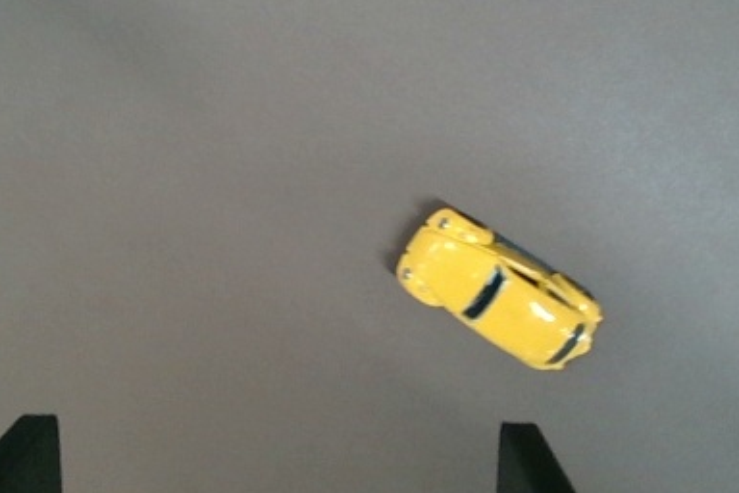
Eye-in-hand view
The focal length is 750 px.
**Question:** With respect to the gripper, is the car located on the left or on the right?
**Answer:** right

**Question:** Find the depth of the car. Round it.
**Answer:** approx. 14 in

